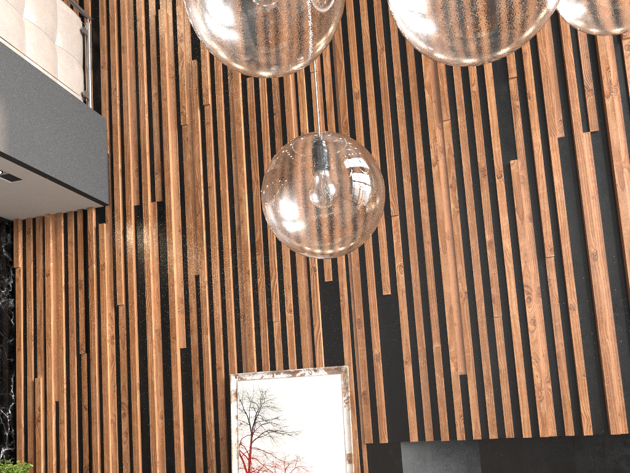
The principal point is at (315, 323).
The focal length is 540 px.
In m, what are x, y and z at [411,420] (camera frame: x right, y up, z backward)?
(0.54, -0.54, -3.01)

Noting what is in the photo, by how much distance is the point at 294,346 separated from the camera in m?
3.21

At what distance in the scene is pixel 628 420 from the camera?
276cm

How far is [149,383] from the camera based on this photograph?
134 inches

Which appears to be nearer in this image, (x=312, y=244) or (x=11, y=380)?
(x=312, y=244)

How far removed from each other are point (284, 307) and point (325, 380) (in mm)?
515

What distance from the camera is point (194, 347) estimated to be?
133 inches

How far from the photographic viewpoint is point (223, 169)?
3425 millimetres

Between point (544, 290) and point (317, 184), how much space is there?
2342 millimetres

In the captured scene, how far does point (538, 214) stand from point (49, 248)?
123 inches

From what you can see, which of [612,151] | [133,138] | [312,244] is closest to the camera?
[312,244]

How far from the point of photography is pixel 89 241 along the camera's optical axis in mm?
3621

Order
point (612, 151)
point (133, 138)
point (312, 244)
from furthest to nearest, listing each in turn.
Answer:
point (133, 138)
point (612, 151)
point (312, 244)

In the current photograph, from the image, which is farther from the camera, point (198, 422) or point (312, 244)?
point (198, 422)

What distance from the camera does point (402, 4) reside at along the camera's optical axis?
2.26 feet

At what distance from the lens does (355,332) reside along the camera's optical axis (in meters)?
3.14

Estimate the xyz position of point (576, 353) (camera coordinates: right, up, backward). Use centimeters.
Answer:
(137, -15, -282)

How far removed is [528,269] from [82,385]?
9.37 ft

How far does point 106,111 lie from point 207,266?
1.34 metres

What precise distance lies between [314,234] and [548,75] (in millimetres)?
2685

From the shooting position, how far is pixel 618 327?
2.81 m

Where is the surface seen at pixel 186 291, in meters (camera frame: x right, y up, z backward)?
(-0.82, 0.21, -3.44)
